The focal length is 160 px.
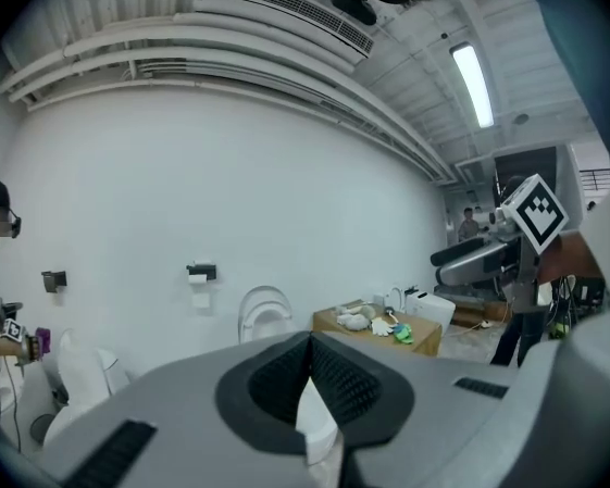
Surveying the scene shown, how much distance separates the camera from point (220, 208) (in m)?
1.001

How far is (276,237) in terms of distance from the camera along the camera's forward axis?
1181 millimetres

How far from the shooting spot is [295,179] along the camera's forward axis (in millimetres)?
1275

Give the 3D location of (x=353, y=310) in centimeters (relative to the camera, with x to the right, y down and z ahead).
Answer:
(40.0, 54.0, 124.6)

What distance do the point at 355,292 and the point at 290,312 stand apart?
0.785m

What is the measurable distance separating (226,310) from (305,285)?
607mm

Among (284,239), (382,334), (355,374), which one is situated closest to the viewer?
(355,374)

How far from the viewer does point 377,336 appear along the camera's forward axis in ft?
2.803

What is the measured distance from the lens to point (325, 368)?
0.277 feet

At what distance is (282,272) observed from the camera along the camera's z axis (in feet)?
3.894

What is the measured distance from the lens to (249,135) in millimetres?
1107

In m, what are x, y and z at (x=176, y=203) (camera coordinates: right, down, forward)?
(-0.800, -0.261, 0.868)

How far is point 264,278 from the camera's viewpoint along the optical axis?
112.3 cm

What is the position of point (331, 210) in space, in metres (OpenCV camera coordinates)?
(0.229, -0.299, 1.429)

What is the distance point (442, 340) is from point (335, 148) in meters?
2.477

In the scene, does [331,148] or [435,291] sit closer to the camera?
[331,148]

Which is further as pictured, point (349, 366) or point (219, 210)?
point (219, 210)

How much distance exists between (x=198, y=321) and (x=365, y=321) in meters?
1.109

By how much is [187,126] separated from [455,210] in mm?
5202

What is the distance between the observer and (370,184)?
1721mm

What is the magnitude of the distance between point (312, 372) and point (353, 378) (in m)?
0.044

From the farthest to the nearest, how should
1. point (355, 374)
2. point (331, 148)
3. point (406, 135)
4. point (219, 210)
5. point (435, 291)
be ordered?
point (435, 291)
point (406, 135)
point (331, 148)
point (219, 210)
point (355, 374)

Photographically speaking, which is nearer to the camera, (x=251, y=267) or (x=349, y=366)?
(x=349, y=366)
